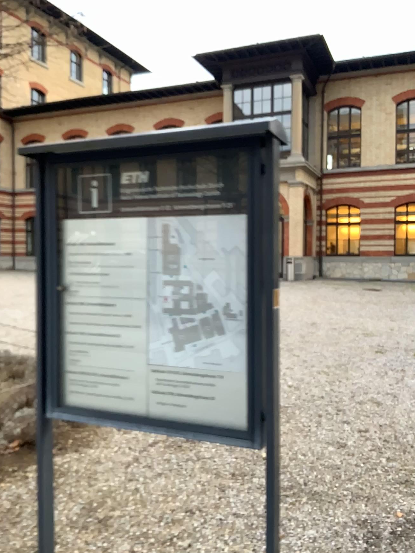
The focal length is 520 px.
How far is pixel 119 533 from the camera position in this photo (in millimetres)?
2792

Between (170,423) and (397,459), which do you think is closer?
(170,423)

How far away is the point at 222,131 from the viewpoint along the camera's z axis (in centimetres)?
179

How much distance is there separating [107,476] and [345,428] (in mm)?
2026

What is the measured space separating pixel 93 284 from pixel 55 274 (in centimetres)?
20

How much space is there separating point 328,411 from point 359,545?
203cm

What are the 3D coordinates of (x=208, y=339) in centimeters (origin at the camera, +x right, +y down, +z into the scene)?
(0, 24, 195)

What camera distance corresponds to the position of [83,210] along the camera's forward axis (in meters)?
2.17

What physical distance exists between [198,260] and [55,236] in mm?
686

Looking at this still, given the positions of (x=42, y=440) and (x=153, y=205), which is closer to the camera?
(x=153, y=205)

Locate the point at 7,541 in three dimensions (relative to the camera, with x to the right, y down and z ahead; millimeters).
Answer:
(-1040, 1371, 2716)

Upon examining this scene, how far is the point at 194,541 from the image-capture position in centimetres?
274

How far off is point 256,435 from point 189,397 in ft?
0.95

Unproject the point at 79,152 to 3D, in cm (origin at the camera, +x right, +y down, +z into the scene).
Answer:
(-53, -51, 210)

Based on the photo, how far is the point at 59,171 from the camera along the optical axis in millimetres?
2184

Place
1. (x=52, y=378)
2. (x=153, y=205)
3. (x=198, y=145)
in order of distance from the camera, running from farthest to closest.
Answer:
(x=52, y=378) → (x=153, y=205) → (x=198, y=145)

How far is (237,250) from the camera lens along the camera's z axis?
6.20ft

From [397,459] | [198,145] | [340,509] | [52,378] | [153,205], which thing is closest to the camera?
[198,145]

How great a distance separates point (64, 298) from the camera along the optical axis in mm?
2210

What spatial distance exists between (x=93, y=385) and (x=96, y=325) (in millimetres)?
252

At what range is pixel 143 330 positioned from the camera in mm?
2063

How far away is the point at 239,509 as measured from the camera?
3.04 meters

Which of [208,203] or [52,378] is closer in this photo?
[208,203]
